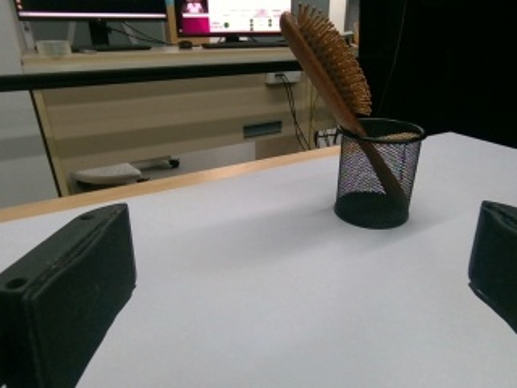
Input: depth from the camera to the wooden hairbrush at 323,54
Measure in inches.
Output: 12.2 inches
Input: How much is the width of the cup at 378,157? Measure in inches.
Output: 3.0 inches
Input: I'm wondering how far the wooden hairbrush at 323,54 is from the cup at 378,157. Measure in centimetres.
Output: 10.9 centimetres
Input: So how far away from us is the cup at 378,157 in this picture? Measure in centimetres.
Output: 33.8 centimetres
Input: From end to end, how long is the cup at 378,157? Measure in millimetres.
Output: 126 millimetres
